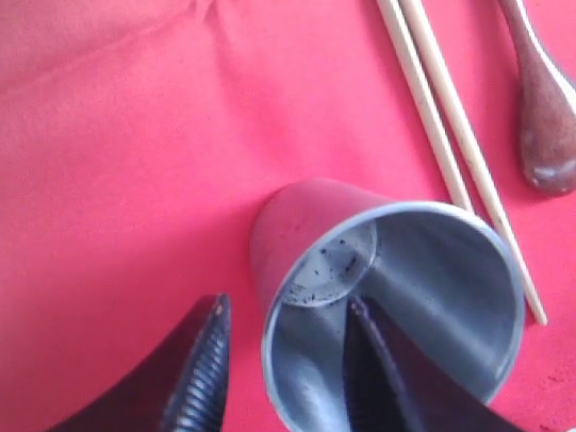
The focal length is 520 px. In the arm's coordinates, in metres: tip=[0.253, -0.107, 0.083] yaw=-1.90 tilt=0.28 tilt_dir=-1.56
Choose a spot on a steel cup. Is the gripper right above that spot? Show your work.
Steel cup: at (396, 283)
Spot straight below the gripper: (278, 302)
Gap right in the image ≈ 0.063 m
Gap up in the image ≈ -0.028 m (measured in the arm's xy plane; from this camera angle, the point appears above the landing spot)
Image right, in the arm's axes = (cos(yaw), sin(yaw)) = (cos(-1.90), sin(-1.90)) = (-0.323, -0.946)
Image up, in the arm's axes = (-sin(yaw), cos(yaw)) = (0.946, -0.323)
Move = gap right * image right + gap up * image up = 0.063 * (-0.323, -0.946) + (-0.028) * (0.946, -0.323) = (-0.047, -0.051) m
Target = tip + move = (0.253, -0.107) + (-0.047, -0.051) = (0.206, -0.158) m
Length of the move = sqrt((-0.047)^2 + (-0.051)^2) = 0.069 m
Lined up (within 0.02 m)? 0.069 >= 0.02, so no
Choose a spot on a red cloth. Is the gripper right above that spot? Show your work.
Red cloth: at (110, 176)
Spot straight below the gripper: (278, 302)
Gap right in the image ≈ -0.044 m
Gap up in the image ≈ 0.017 m
Image right, in the arm's axes = (cos(yaw), sin(yaw)) = (cos(-1.90), sin(-1.90)) = (-0.323, -0.946)
Image up, in the arm's axes = (-sin(yaw), cos(yaw)) = (0.946, -0.323)
Move = gap right * image right + gap up * image up = -0.044 * (-0.323, -0.946) + 0.017 * (0.946, -0.323) = (0.030, 0.036) m
Target = tip + move = (0.253, -0.107) + (0.030, 0.036) = (0.283, -0.071) m
Length of the move = sqrt(0.030^2 + 0.036^2) = 0.047 m
Lined up (within 0.02 m)? 0.047 >= 0.02, so no
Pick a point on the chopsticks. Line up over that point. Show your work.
Chopsticks: at (462, 132)
Spot straight below the gripper: (278, 302)
Gap right in the image ≈ 0.099 m
Gap up in the image ≈ 0.029 m
Image right, in the arm's axes = (cos(yaw), sin(yaw)) = (cos(-1.90), sin(-1.90)) = (-0.323, -0.946)
Image up, in the arm's axes = (-sin(yaw), cos(yaw)) = (0.946, -0.323)
Move = gap right * image right + gap up * image up = 0.099 * (-0.323, -0.946) + 0.029 * (0.946, -0.323) = (-0.005, -0.103) m
Target = tip + move = (0.253, -0.107) + (-0.005, -0.103) = (0.248, -0.210) m
Length of the move = sqrt((-0.005)^2 + (-0.103)^2) = 0.103 m
Lined up to begin with (within 0.02 m)? 0.103 >= 0.02, so no
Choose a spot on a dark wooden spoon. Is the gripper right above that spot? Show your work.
Dark wooden spoon: at (550, 122)
Spot straight below the gripper: (278, 302)
Gap right in the image ≈ 0.138 m
Gap up in the image ≈ 0.032 m
Image right, in the arm's axes = (cos(yaw), sin(yaw)) = (cos(-1.90), sin(-1.90)) = (-0.323, -0.946)
Image up, in the arm's axes = (-sin(yaw), cos(yaw)) = (0.946, -0.323)
Move = gap right * image right + gap up * image up = 0.138 * (-0.323, -0.946) + 0.032 * (0.946, -0.323) = (-0.014, -0.141) m
Target = tip + move = (0.253, -0.107) + (-0.014, -0.141) = (0.239, -0.248) m
Length of the move = sqrt((-0.014)^2 + (-0.141)^2) = 0.142 m
Lined up (within 0.02 m)? 0.142 >= 0.02, so no
